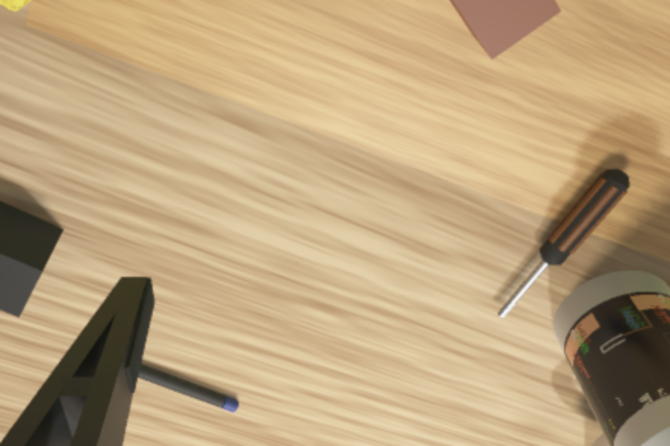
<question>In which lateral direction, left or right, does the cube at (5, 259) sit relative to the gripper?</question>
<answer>Left.</answer>
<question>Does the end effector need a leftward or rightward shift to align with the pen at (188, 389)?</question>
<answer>Left.</answer>
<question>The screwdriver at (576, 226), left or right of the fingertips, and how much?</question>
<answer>9.3 centimeters to the right.</answer>
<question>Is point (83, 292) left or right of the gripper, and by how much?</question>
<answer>12.4 centimeters to the left.</answer>
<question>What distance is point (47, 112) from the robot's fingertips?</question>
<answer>18.3 centimeters.</answer>
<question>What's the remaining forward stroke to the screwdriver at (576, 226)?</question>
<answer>12.1 centimeters.</answer>
